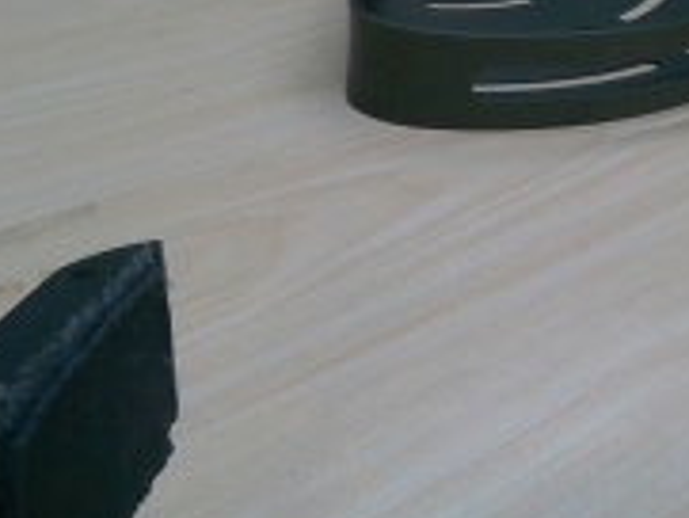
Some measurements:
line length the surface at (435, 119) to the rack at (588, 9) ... 14.0 cm
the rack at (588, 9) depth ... 40.0 cm
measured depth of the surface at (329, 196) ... 28.8 cm
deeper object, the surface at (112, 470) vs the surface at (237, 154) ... the surface at (237, 154)
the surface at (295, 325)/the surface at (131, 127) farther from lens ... the surface at (131, 127)
